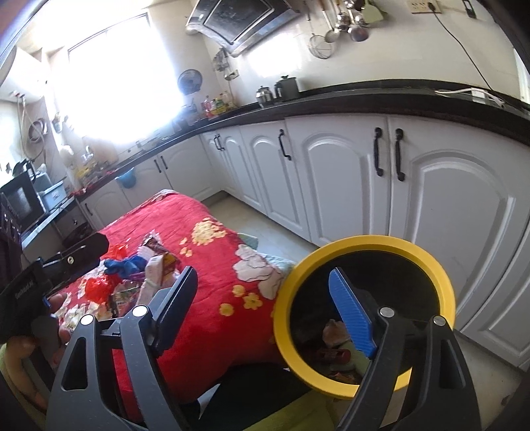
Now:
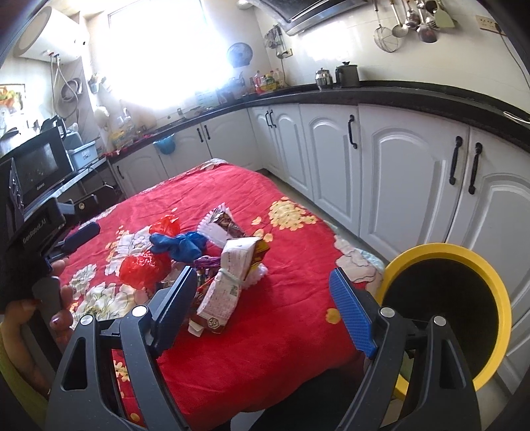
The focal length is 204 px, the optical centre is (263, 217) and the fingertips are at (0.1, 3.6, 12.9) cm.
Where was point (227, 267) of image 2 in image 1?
[149, 277]
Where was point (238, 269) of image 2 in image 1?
[155, 277]
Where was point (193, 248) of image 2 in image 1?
[133, 267]
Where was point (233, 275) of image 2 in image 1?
[152, 282]
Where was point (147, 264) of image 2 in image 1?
[102, 283]
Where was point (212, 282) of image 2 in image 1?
[140, 289]
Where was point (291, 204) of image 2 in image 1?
[210, 223]
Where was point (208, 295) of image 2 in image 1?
[138, 299]
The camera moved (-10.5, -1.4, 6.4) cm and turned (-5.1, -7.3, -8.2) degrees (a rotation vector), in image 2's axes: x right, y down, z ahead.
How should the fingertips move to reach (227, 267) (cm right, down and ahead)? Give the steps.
In image 1: (149, 277)
Lens distortion: too large to triangulate
Depth ≈ 22.3 cm
Right of the camera ≈ -4.1 cm
Down from the camera ≈ 5.6 cm
From the fingertips = (right, down, depth) − fingertips = (-4.1, 5.6, 22.3) − (0.1, 3.6, 12.9) = (-4.2, 2.0, 9.4) cm
Between the fingers? no
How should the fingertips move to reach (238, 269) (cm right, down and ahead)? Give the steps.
In image 1: (155, 277)
Lens distortion: too large to triangulate
Depth ≈ 21.6 cm
Right of the camera ≈ -2.8 cm
Down from the camera ≈ 5.7 cm
From the fingertips = (right, down, depth) − fingertips = (-2.8, 5.7, 21.6) − (0.1, 3.6, 12.9) = (-2.9, 2.1, 8.7) cm
Between the fingers? no
